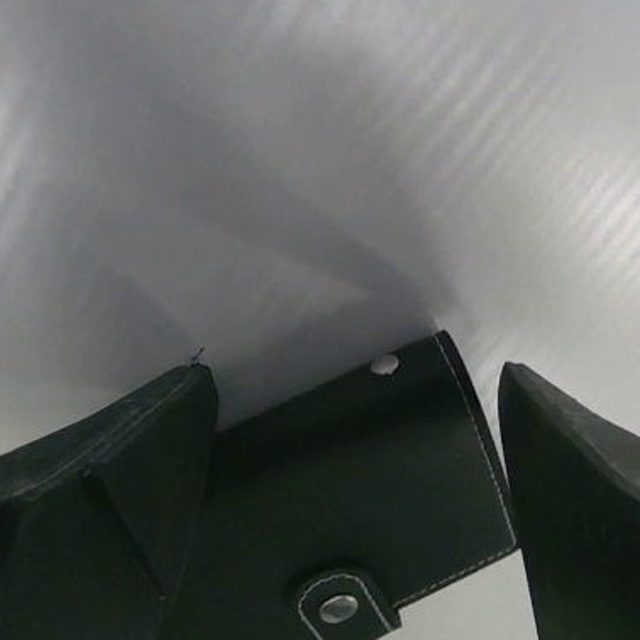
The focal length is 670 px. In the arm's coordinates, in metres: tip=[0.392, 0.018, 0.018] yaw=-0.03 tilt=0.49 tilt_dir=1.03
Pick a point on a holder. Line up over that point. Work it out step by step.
Holder: pixel (354, 547)
Spot straight below the gripper: (346, 347)
Error right in the image ≈ -0.003 m
Error up in the image ≈ -0.044 m
Image right, in the arm's axes = (cos(yaw), sin(yaw)) = (cos(-0.03), sin(-0.03)) = (1.000, -0.030)
Image up, in the arm's axes = (-sin(yaw), cos(yaw)) = (0.030, 1.000)
Move = error right × image right + error up × image up = -0.003 × (1.000, -0.030) + (-0.044) × (0.030, 1.000) = (-0.004, -0.044) m
New position = tip + move = (0.392, 0.018) + (-0.004, -0.044) = (0.388, -0.026) m
Distance to move = √((-0.004)² + (-0.044)²) = 0.044 m
Lined up already (within 0.02 m)? 0.044 ≥ 0.02, so no
